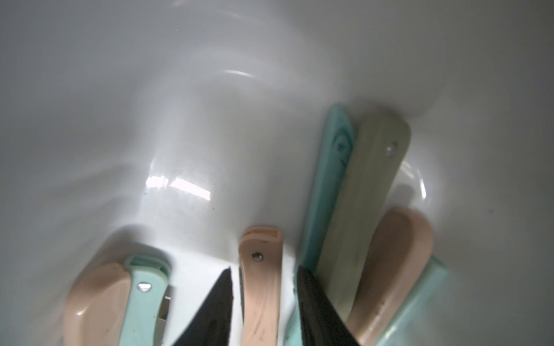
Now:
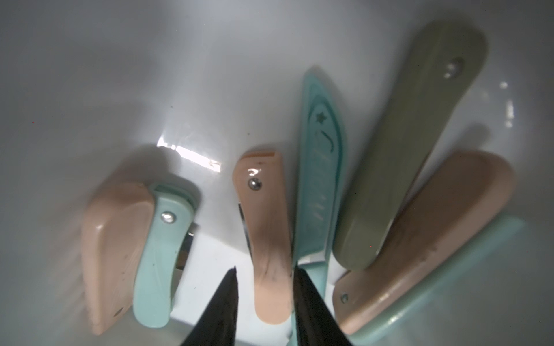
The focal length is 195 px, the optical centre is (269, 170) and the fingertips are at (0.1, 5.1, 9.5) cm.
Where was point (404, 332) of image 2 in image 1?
out of view
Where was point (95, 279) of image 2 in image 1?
out of view
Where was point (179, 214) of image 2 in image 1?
[154, 283]
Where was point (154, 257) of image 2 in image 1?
[134, 324]
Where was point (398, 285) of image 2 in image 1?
[362, 340]
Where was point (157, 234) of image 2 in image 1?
[135, 303]
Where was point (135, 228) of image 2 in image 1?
[114, 304]
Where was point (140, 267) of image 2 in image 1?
[122, 335]
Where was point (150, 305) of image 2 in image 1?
out of view
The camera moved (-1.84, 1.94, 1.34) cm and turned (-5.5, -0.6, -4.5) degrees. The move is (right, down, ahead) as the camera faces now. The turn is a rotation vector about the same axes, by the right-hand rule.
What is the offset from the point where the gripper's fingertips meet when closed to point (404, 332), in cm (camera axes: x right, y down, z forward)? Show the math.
Same point in image 1: out of view, so can't triangulate
Depth: about 9.4 cm
Right of the camera: about 6.5 cm
Down from the camera: about 7.3 cm
From the fingertips = (right, down, depth) - fingertips = (6.5, 7.3, 9.4) - (0.1, 5.1, 9.5) = (6.4, 2.2, -0.1) cm
If I closed now, would that point be between the fingertips? no
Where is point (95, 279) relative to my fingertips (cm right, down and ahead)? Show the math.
Same point in image 1: out of view, so can't triangulate
Depth: about 8.0 cm
Right of the camera: about -7.1 cm
Down from the camera: about 4.2 cm
From the fingertips = (right, down, depth) - fingertips = (-7.1, 4.2, 8.0) - (0.1, 5.1, 9.5) = (-7.2, -0.9, -1.5) cm
If I closed now, would that point be between the fingertips? no
